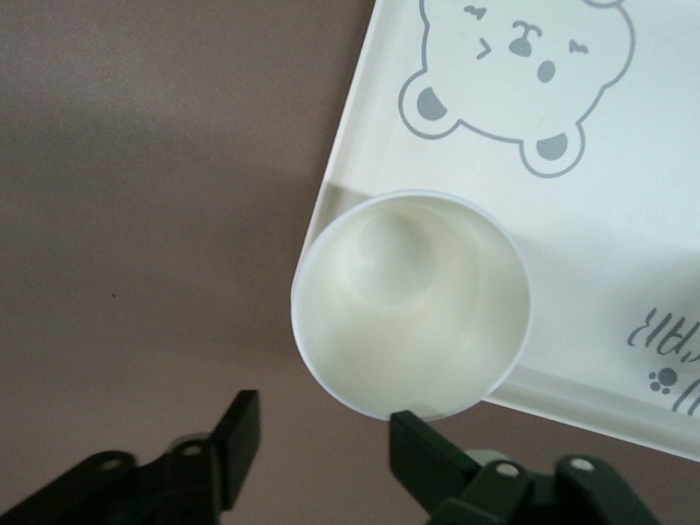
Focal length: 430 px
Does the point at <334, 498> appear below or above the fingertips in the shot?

The point at <334, 498> appears below the fingertips in the shot.

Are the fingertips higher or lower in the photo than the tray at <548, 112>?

The fingertips are lower in the photo.

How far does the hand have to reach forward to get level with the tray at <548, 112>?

Looks like 2 in.

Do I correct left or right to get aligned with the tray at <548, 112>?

Should be right.

